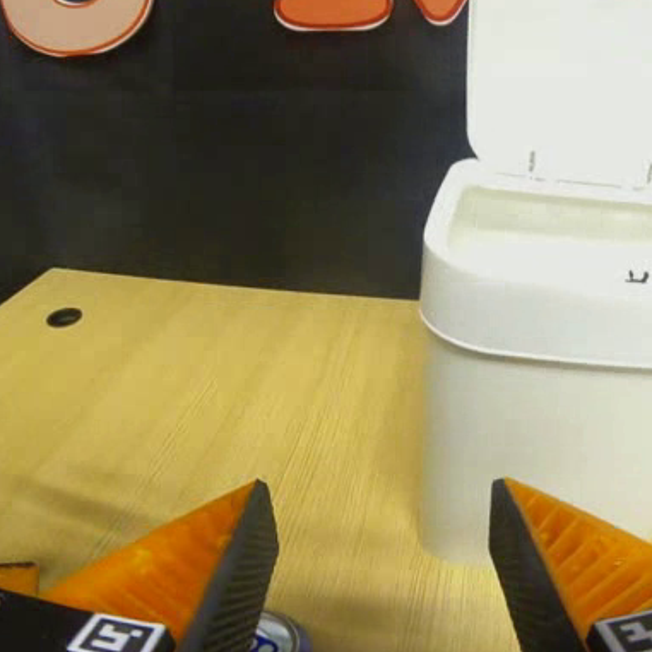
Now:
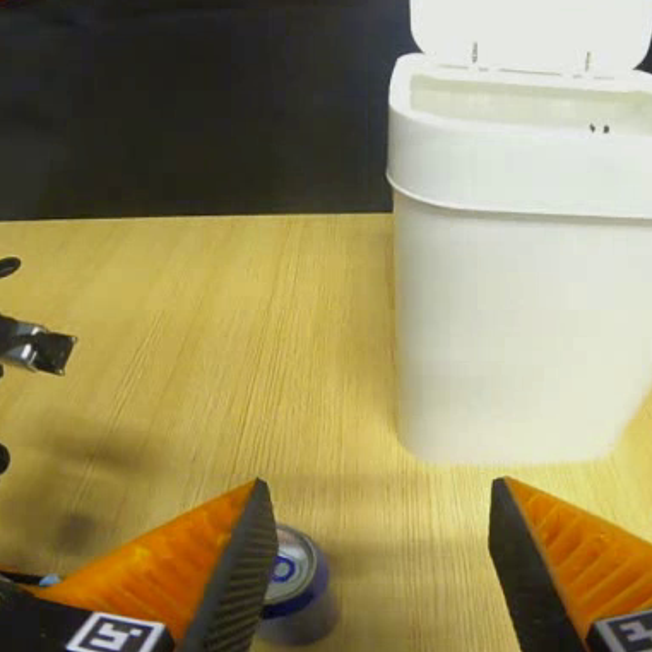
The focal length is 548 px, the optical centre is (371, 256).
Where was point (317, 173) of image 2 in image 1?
[375, 258]
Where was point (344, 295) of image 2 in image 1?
[389, 386]
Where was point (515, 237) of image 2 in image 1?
[542, 378]
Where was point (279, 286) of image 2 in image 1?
[329, 368]
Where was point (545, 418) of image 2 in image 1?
hidden
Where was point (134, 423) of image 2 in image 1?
[168, 487]
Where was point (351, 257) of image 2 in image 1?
[402, 349]
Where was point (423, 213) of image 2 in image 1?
[452, 352]
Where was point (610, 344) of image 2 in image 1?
[634, 479]
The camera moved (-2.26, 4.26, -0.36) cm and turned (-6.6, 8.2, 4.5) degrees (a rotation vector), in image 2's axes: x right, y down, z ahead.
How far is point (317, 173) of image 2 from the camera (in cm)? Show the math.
Same point in image 1: (375, 258)
Lens distortion: too large to triangulate
Depth ≈ 66.5 cm
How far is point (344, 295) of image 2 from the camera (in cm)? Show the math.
Same point in image 1: (389, 386)
Lens distortion: too large to triangulate
Depth ≈ 59.5 cm
